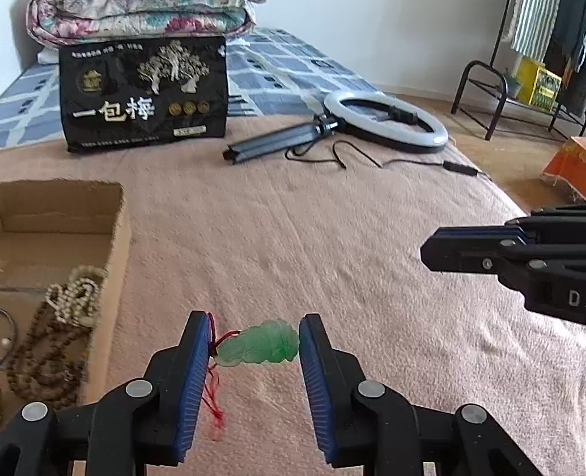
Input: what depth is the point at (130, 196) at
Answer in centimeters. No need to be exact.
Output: Roughly 37 centimetres.
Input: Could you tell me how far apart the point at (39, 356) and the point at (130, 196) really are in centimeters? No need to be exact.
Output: Roughly 22 centimetres.
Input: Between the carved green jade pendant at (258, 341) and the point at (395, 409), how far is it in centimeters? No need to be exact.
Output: Roughly 6 centimetres.
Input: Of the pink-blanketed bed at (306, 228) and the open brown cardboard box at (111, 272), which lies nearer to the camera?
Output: The open brown cardboard box.
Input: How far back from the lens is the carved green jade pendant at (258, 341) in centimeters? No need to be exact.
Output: Roughly 12 centimetres.
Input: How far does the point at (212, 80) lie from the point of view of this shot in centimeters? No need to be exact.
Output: Roughly 44 centimetres.
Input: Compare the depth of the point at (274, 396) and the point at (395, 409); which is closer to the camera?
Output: The point at (395, 409).
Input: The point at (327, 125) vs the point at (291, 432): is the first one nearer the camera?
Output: No.
